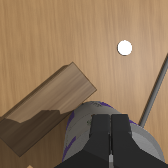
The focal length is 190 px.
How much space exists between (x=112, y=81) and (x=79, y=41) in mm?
62

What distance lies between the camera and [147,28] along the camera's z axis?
23.2 centimetres

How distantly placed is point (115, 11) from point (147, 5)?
0.04 meters

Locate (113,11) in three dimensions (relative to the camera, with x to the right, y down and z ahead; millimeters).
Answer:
(37, -90, 229)

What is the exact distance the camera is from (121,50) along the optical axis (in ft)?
0.75

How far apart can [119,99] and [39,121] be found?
3.84 inches

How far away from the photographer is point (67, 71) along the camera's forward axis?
0.647ft

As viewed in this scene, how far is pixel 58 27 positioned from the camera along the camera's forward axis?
0.23 meters

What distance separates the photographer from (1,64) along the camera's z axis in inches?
8.77

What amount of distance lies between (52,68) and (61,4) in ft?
0.25

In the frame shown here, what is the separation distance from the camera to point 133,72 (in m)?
0.23

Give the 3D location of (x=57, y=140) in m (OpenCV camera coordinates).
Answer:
(-0.031, 0.067, 0.228)

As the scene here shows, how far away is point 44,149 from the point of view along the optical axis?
228 millimetres

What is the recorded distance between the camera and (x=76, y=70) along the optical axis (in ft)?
0.65

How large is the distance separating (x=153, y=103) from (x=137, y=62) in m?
0.06

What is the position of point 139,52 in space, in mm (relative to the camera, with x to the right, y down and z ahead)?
(70, -40, 232)

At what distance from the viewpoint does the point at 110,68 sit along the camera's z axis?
230 millimetres
